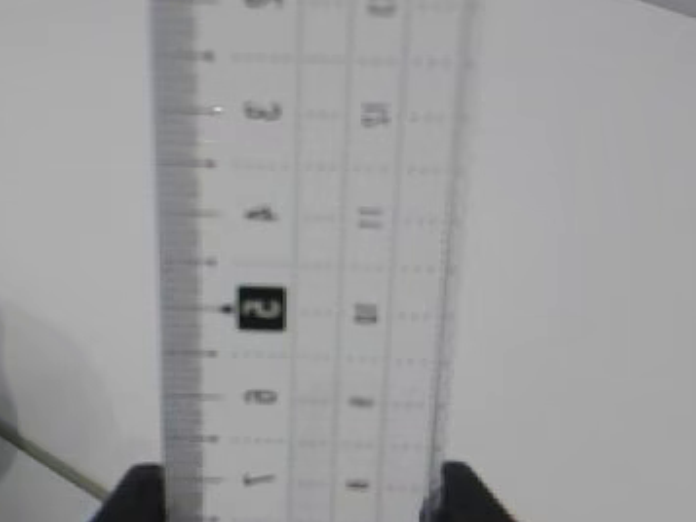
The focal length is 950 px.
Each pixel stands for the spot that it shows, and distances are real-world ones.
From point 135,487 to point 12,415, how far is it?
9.82 inches

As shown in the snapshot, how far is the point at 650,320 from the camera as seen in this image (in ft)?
1.400

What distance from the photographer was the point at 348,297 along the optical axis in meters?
0.096

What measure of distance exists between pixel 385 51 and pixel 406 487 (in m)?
0.047

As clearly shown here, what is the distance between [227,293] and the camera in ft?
0.312

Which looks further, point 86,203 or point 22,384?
point 86,203

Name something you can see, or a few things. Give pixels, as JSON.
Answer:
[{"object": "clear ruler", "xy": [299, 250]}]

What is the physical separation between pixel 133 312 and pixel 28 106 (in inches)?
6.88

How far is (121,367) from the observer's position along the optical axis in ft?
1.187

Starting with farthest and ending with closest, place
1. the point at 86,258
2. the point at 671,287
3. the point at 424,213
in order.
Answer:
the point at 671,287 → the point at 86,258 → the point at 424,213

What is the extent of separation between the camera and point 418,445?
0.102 meters

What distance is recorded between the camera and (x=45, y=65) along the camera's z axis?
539 millimetres

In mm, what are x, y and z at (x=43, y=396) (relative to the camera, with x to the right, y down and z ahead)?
(-111, 50, 345)

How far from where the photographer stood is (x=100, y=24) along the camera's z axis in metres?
0.587

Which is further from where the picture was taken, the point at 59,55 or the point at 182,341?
the point at 59,55

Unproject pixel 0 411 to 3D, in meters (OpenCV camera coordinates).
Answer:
(-0.124, 0.054, 0.337)

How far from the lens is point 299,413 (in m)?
0.100

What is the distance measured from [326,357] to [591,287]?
36.0 cm
